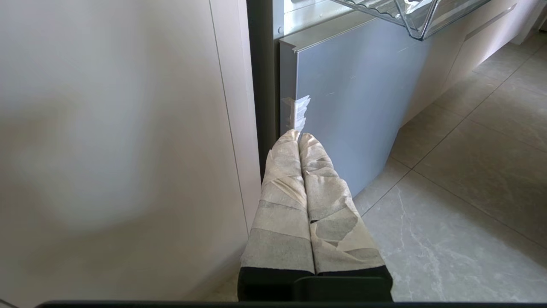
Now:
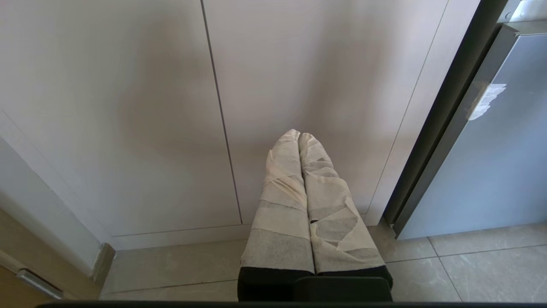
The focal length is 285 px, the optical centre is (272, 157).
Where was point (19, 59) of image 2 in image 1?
out of view
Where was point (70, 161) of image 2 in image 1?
out of view
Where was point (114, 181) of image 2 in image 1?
out of view
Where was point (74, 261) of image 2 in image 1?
out of view
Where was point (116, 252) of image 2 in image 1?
out of view
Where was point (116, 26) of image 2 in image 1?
out of view
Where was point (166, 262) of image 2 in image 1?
out of view
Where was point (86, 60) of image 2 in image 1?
out of view
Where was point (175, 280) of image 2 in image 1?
out of view
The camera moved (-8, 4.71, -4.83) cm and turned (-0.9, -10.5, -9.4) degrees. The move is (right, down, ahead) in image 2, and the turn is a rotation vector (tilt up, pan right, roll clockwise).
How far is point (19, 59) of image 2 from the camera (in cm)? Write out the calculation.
Match in image 1: out of view, so can't triangulate
Depth ≈ 51.5 cm
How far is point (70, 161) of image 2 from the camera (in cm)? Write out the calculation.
Match in image 1: out of view, so can't triangulate
Depth ≈ 70.1 cm
